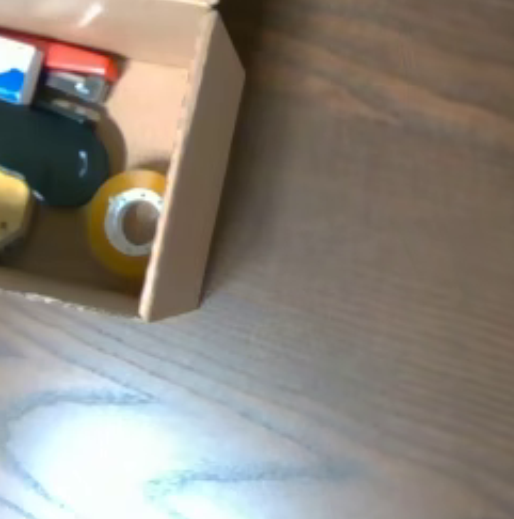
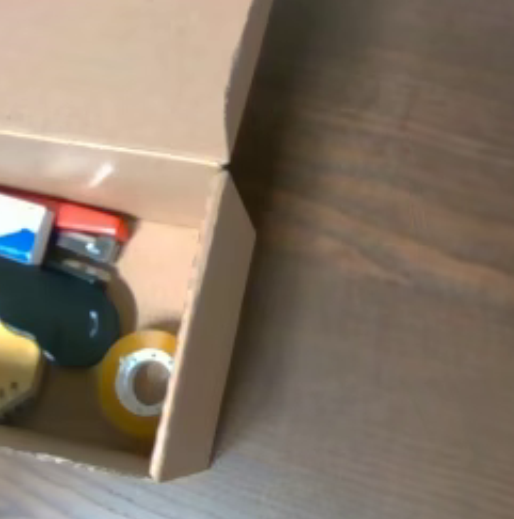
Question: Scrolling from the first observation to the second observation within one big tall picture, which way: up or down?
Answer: Up

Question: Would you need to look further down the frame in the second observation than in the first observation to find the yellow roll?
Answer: Yes

